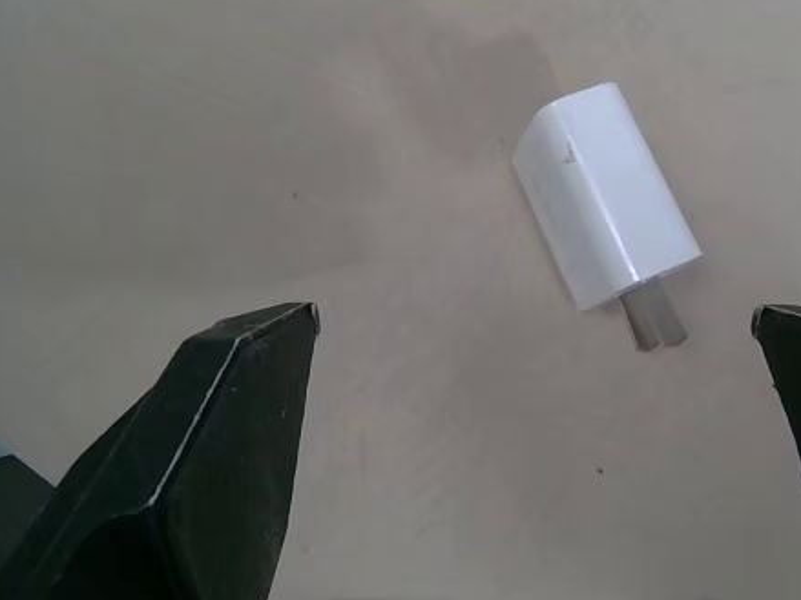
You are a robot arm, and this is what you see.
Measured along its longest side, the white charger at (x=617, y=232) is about 6.4 centimeters.
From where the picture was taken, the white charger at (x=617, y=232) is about 16.1 centimeters away.
